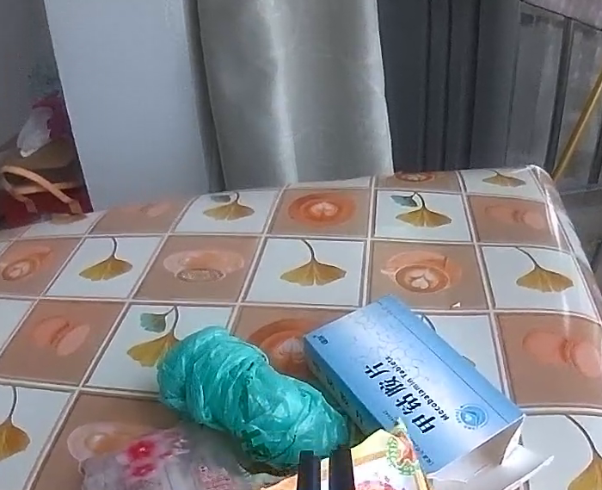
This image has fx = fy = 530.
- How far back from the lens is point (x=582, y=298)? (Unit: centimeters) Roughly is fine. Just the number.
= 40
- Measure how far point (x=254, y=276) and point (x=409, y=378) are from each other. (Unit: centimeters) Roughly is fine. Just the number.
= 19
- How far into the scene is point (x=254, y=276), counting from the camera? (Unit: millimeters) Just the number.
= 445
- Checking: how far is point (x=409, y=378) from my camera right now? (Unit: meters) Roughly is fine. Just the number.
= 0.29
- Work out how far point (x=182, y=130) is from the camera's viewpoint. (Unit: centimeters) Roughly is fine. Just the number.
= 92
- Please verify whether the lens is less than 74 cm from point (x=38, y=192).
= no
